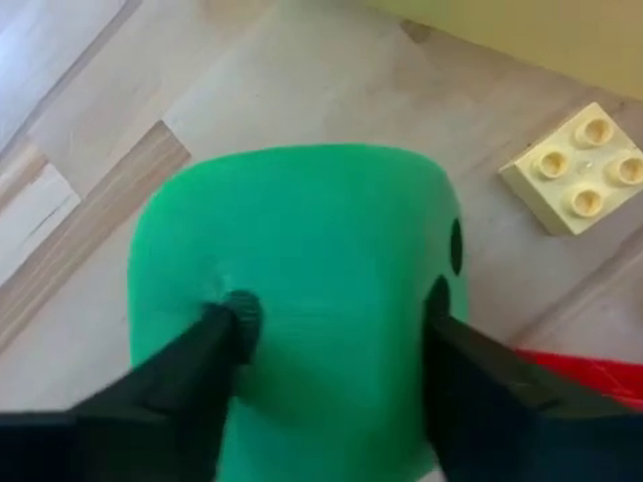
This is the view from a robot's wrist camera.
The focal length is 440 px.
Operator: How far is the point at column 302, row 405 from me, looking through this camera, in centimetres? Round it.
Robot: roughly 9 centimetres
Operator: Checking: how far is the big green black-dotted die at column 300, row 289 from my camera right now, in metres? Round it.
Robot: roughly 0.09 metres
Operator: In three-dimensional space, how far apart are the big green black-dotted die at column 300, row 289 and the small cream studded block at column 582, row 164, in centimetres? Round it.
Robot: roughly 10 centimetres
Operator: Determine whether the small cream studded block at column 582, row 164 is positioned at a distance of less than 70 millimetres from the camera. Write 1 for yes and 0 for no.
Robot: 0
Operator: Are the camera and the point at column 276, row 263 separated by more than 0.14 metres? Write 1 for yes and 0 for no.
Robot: 0
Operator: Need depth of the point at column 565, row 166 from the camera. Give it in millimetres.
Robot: roughly 137 millimetres
